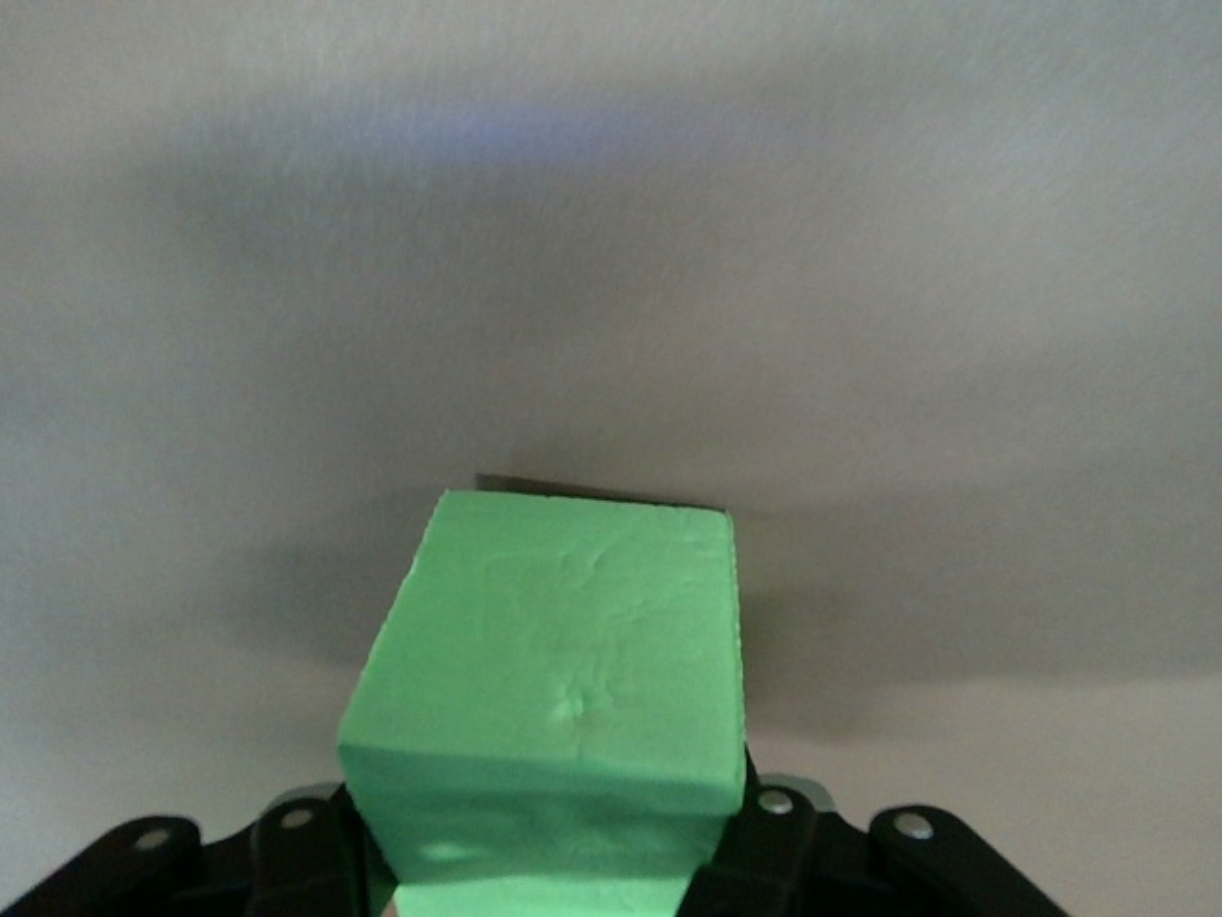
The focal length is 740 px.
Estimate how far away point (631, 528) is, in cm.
14.1
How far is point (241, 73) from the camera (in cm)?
12.5
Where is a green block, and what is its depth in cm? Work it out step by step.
Location: (541, 730)
Opposite edges: (350, 703), (741, 703)
Size in the image = 741 - 350 = 391 px
Actual size ~ 5.8 cm
Depth = focal length * actual size / size in the image = 740 * 5.8 / 391 = 11.0 cm
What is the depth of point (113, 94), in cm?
13.0
